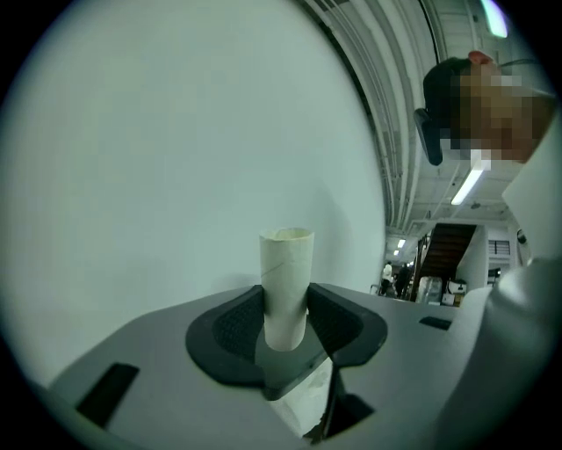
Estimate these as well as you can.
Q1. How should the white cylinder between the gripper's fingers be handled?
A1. Hold it gently around its sides so that it isn't crushed or dropped.

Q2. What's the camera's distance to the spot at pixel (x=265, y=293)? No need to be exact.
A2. The depth is 10 cm.

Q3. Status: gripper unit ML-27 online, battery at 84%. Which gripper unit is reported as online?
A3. The gripper unit reported as online is ML-27.

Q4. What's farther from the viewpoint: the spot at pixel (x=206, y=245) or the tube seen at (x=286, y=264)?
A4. I think the spot at pixel (x=206, y=245).

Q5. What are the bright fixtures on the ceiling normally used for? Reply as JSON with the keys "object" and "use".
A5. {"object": "ceiling light", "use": "lighting the room"}

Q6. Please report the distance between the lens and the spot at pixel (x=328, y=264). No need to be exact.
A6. The spot at pixel (x=328, y=264) sits about 34 cm away.

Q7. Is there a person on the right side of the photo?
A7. Yes, there is.

